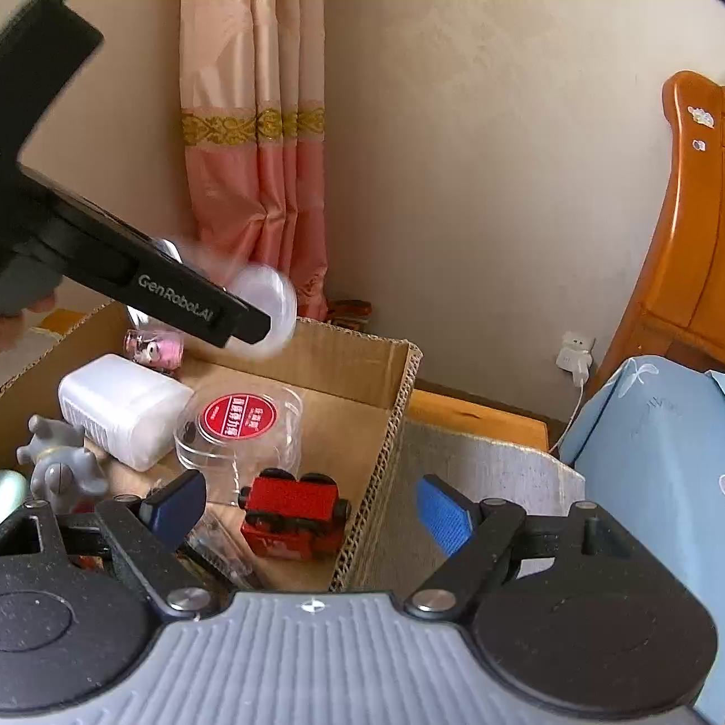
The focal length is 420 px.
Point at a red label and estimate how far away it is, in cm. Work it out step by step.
Location: (238, 416)
Edges: (200, 416), (276, 416)
Span in pixels = 276 - 200 = 76 px
Actual span ~ 4.6 cm
Depth = focal length * actual span / span in pixels = 420 * 4.6 / 76 = 25.4 cm
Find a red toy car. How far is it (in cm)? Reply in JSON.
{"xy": [294, 520], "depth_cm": 18.3}
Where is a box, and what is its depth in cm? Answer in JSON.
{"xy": [353, 381], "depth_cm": 31.3}
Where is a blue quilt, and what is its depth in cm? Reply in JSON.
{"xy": [660, 477], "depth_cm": 43.7}
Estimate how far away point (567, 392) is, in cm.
96.2
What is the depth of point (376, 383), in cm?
30.7
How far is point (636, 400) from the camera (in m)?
0.576
